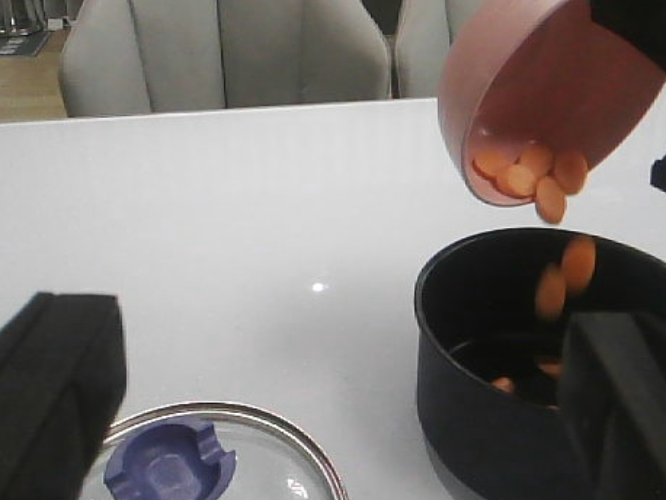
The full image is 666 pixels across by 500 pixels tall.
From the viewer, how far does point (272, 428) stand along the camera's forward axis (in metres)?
0.439

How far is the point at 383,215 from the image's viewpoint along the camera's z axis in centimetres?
66.4

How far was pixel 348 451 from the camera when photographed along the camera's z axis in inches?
17.02

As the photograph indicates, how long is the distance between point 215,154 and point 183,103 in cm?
37.1

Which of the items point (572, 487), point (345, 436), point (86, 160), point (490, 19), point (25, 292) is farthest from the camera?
point (86, 160)

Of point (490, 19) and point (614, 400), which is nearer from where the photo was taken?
point (614, 400)

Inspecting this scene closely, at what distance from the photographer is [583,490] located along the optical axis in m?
0.368

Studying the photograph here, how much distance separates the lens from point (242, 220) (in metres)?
0.657

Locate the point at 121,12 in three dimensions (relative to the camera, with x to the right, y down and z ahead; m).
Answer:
(-0.303, -0.341, 1.014)

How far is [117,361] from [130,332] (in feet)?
1.406

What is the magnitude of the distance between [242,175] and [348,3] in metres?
0.458

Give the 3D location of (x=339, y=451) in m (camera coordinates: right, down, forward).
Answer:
(0.004, 0.117, 0.433)

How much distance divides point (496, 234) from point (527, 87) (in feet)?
0.357

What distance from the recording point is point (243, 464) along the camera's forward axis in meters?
0.427

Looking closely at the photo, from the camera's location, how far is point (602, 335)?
101 mm

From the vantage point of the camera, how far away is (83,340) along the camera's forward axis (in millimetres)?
101

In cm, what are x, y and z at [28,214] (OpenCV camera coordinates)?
(-27.8, -3.3, 66.4)

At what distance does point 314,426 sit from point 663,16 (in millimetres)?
298

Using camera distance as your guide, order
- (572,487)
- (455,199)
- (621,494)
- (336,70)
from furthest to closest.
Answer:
(336,70) → (455,199) → (572,487) → (621,494)

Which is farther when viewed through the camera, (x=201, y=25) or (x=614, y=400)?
(x=201, y=25)

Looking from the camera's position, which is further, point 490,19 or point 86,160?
point 86,160

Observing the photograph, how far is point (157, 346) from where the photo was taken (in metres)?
0.512

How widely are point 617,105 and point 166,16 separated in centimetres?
82.2
